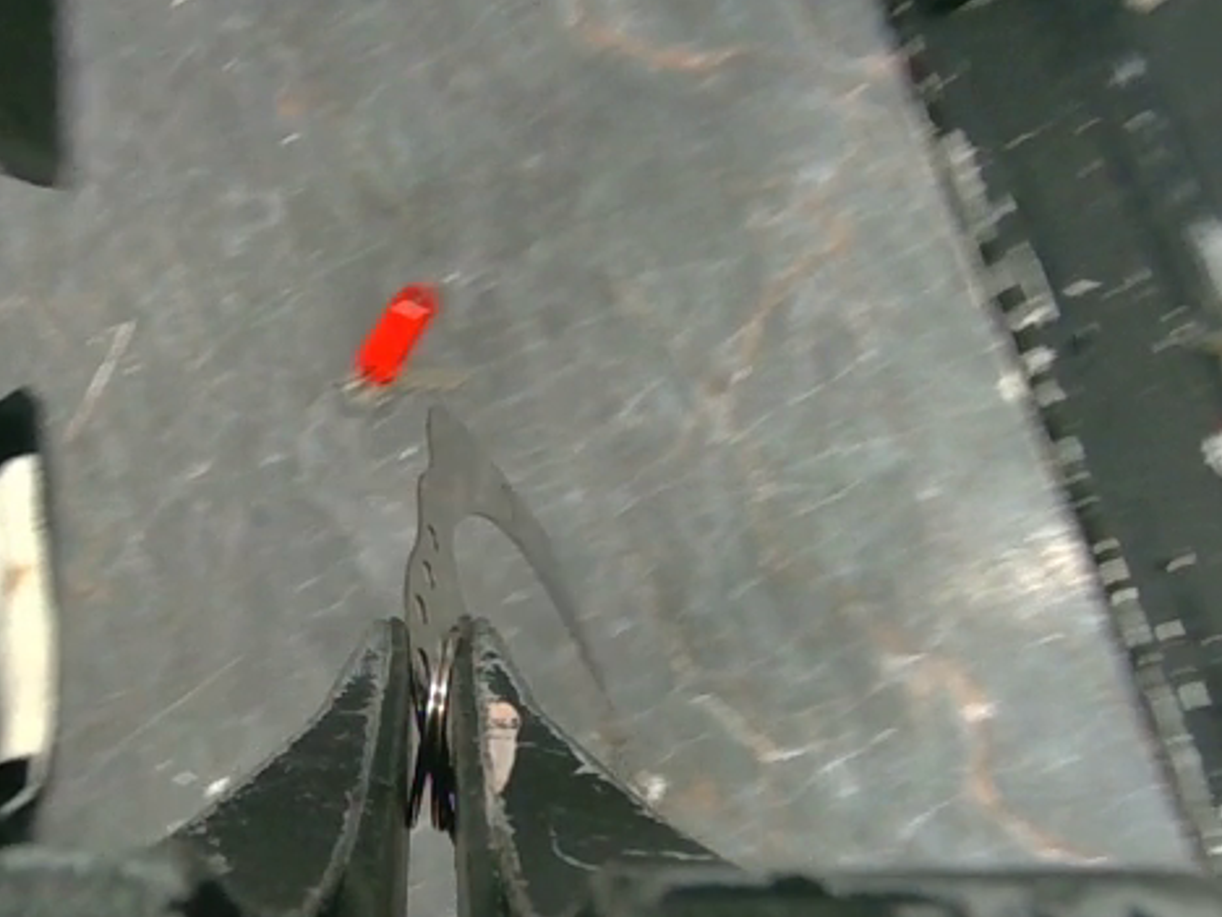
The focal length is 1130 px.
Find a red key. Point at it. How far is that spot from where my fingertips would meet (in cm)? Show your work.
Where the fingertips would meet: at (431, 646), depth ≈ 14.9 cm
Red key: at (400, 325), depth ≈ 48.8 cm
Forward = object depth - fingertip depth = 48.8 - 14.9 = 33.9 cm
Right of the fingertips ≈ -1.8 cm
Down from the fingertips ≈ -9.6 cm
Distance = sqrt(forward^2 + right^2 + down^2) = sqrt(33.9^2 + (-1.8)^2 + (-9.6)^2) = 35.3 cm
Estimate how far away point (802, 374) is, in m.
0.41
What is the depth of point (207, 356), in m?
0.54
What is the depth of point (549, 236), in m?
0.47
